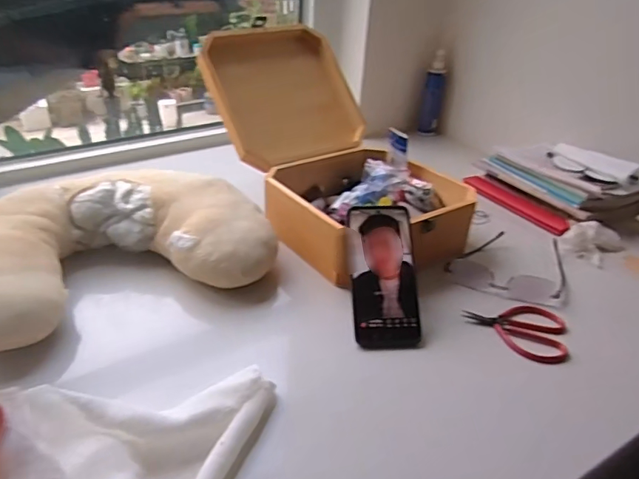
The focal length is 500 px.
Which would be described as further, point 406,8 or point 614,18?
point 406,8

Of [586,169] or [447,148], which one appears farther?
[447,148]

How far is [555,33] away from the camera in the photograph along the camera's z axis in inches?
39.99

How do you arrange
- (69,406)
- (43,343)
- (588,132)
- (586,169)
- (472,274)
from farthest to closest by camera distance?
(588,132)
(586,169)
(472,274)
(43,343)
(69,406)

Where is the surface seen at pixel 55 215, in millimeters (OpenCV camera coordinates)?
(-351, -31, 638)

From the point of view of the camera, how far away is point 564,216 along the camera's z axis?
2.671 feet

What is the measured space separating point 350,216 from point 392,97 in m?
0.72

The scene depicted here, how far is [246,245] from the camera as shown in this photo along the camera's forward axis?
1.997ft

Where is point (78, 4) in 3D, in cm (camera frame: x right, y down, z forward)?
(-76.8, -73.7, 158.7)

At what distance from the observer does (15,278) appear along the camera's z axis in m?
0.49

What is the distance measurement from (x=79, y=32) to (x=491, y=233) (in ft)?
4.95

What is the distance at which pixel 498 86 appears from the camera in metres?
1.12

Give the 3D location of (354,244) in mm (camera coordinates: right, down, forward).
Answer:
(39, 8, 589)

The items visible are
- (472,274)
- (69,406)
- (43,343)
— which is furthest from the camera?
(472,274)

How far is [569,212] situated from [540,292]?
0.713 feet

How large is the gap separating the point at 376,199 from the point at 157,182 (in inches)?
12.70

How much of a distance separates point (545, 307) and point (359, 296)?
25.8 centimetres

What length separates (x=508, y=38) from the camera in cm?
108.5

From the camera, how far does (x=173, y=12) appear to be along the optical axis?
1128 mm

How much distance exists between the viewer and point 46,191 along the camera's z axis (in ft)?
2.16

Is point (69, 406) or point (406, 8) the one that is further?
point (406, 8)

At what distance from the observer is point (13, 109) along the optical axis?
1.22m

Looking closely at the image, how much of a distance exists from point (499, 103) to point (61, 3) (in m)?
1.33
